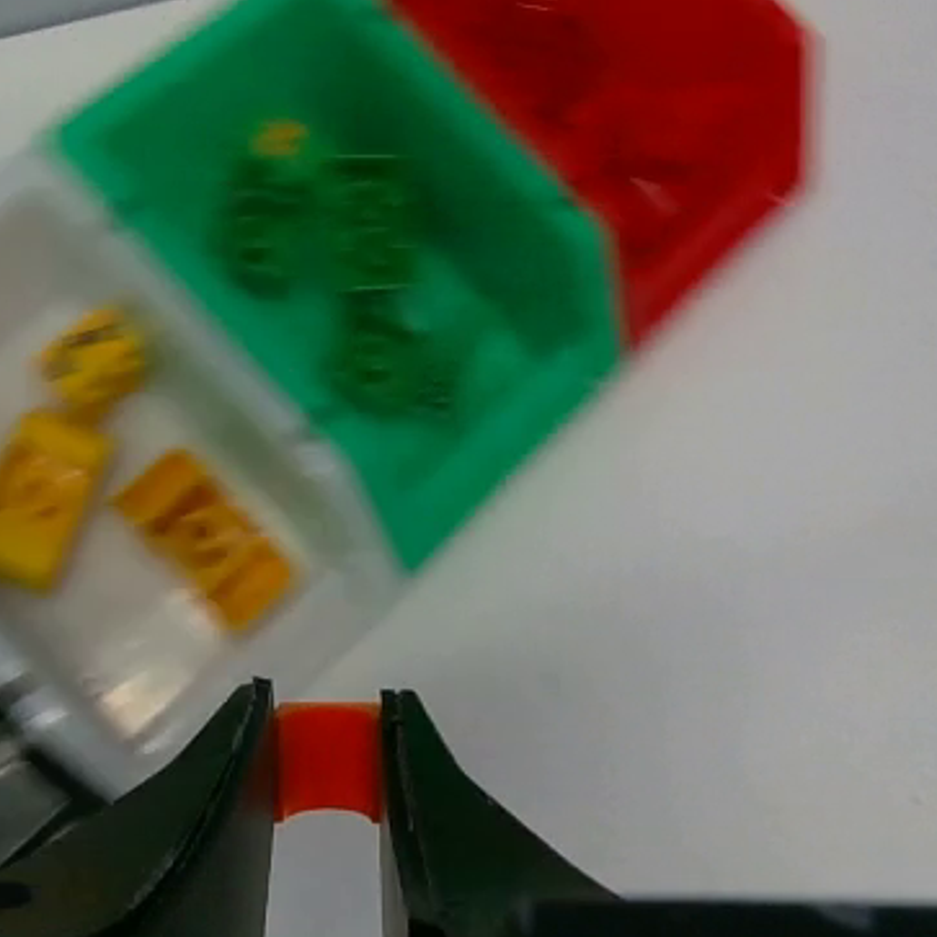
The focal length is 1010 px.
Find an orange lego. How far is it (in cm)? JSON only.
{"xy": [179, 507], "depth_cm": 33.8}
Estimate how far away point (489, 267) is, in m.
0.386
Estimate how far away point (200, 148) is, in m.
0.355
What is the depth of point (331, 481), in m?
0.313
